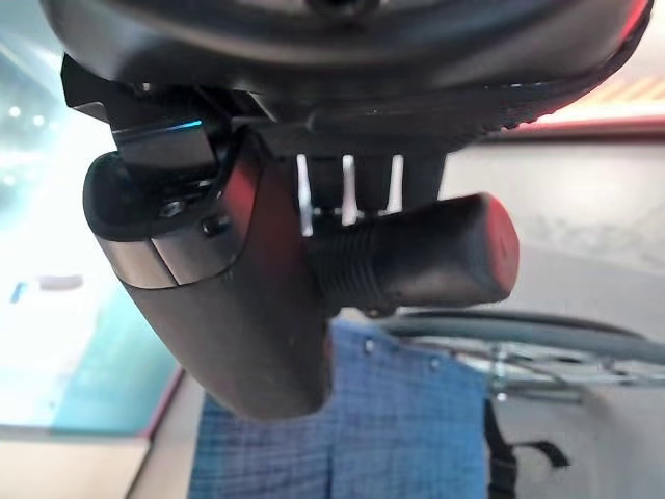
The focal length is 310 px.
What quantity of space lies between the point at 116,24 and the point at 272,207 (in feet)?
0.13

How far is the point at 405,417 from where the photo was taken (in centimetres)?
23.8

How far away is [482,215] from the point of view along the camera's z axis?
0.280 ft

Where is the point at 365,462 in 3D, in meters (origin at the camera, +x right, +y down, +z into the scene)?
(0.023, 0.138, 0.214)

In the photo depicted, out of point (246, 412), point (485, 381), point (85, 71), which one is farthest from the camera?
point (485, 381)

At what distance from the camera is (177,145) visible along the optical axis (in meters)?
0.06

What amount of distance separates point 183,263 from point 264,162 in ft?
0.09

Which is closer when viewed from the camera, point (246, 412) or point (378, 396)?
point (246, 412)

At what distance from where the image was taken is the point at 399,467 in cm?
23.8

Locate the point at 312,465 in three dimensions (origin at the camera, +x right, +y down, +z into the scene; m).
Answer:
(-0.012, 0.124, 0.191)

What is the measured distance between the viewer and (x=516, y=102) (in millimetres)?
61

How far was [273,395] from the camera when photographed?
9.1cm

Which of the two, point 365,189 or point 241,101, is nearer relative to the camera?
point 241,101

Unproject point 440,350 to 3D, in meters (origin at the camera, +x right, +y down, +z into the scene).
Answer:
(0.096, 0.081, 0.279)

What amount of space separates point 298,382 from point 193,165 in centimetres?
6.3

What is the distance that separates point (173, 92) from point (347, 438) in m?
0.21

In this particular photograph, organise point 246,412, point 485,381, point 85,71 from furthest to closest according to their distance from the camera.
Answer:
point 485,381 → point 246,412 → point 85,71

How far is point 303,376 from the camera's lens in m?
0.09

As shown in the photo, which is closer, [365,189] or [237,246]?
[237,246]

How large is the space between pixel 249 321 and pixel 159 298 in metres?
0.02

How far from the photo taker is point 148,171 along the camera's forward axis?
6.5cm

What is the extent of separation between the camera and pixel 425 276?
0.09 m
